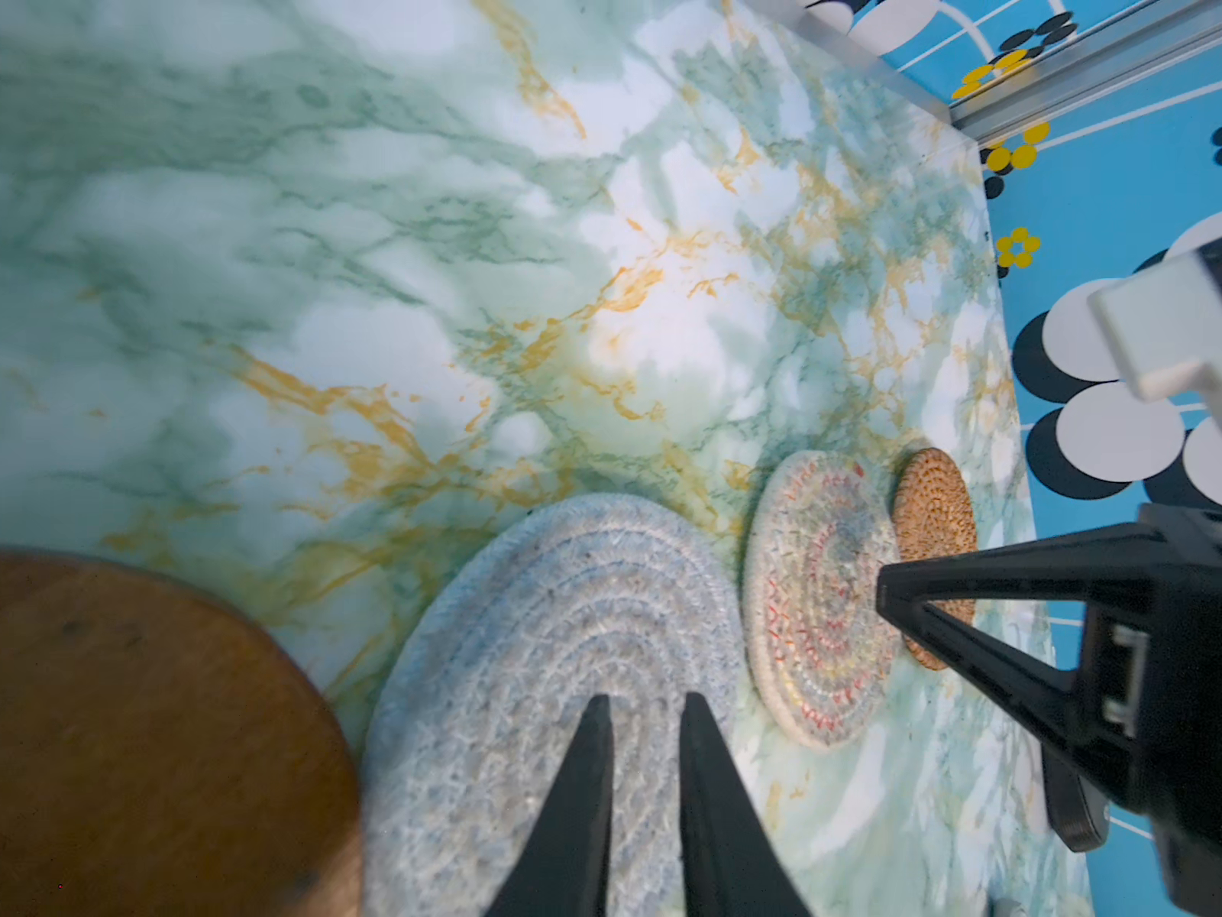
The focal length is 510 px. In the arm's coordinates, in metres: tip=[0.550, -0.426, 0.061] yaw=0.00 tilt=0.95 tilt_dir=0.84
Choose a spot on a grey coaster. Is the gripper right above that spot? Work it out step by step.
Grey coaster: at (552, 635)
Spot straight below the gripper: (551, 687)
Offset right in the image ≈ 0.000 m
Offset up in the image ≈ 0.011 m
Image right, in the arm's axes = (cos(yaw), sin(yaw)) = (cos(0.00), sin(0.00)) = (1.000, 0.000)
Image up, in the arm's axes = (-sin(yaw), cos(yaw)) = (0.000, 1.000)
Move = offset right × image right + offset up × image up = 0.000 × (1.000, 0.000) + 0.011 × (0.000, 1.000) = (0.000, 0.011) m
Target = tip + move = (0.550, -0.426) + (0.000, 0.011) = (0.550, -0.415) m
Distance to move = √(0.000² + 0.011²) = 0.011 m
Lined up (within 0.02 m)? 0.011 < 0.02, so yes
